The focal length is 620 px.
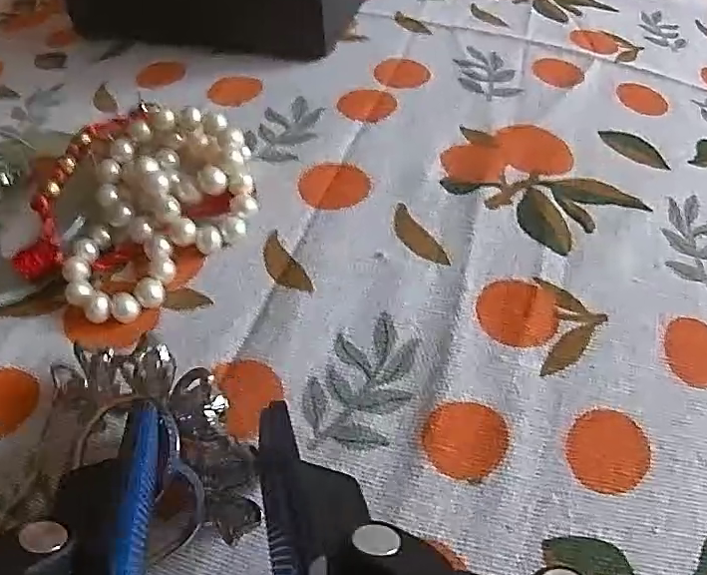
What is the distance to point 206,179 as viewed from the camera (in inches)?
6.43

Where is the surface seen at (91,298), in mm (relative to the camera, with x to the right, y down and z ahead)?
(-68, 3, 150)

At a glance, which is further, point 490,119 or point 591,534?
point 490,119

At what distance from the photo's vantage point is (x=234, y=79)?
0.22 meters

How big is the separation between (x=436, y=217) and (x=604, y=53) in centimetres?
12.8

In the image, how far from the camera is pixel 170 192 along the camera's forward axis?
0.16m

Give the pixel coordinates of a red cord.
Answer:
(46, 260)

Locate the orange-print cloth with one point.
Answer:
(560, 246)

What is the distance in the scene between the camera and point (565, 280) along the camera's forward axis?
0.524 ft

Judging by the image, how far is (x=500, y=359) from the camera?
14.5 centimetres

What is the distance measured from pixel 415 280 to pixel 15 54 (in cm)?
23.1

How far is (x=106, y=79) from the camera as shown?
0.23 m

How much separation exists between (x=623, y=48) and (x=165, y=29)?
19.9 centimetres

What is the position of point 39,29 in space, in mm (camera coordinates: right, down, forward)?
(-158, -136, 269)

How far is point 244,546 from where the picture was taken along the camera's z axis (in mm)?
118

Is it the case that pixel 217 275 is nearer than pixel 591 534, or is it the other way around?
pixel 591 534

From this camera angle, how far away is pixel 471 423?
13.5cm

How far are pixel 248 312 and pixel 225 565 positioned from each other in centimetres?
6.4

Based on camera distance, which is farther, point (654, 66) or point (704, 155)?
point (654, 66)
